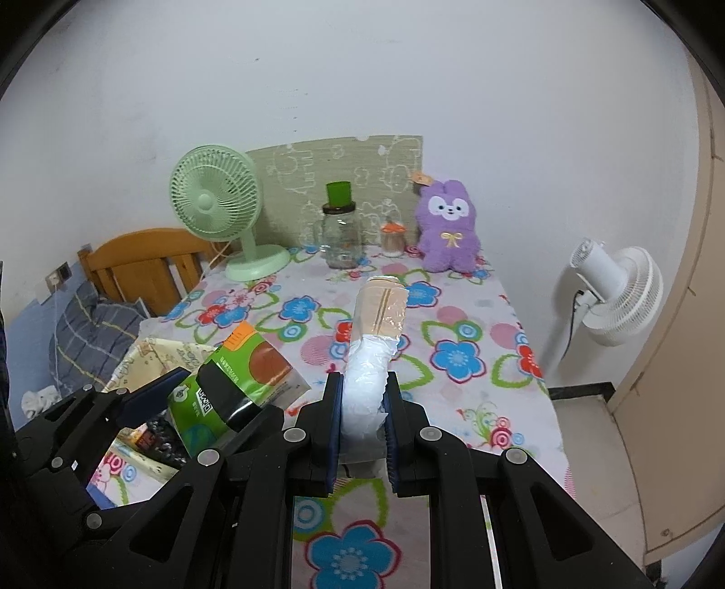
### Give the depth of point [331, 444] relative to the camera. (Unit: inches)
approximately 3.0 in

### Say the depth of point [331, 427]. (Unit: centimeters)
approximately 8.2 cm

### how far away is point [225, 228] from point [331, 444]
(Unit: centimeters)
approximately 55.0 cm

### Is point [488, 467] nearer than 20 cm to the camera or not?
yep

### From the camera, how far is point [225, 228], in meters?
approximately 0.508 m

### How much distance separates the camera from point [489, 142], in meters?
approximately 0.523 m

